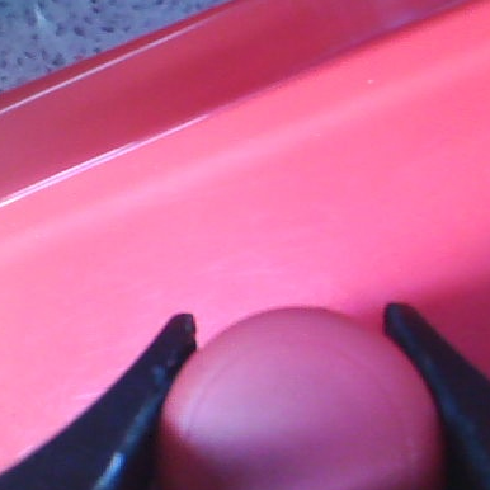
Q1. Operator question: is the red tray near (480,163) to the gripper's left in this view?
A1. no

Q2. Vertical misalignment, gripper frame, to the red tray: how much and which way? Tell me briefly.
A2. About 1.5 centimetres up.

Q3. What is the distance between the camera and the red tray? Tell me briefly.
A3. The camera is 17.7 centimetres from the red tray.

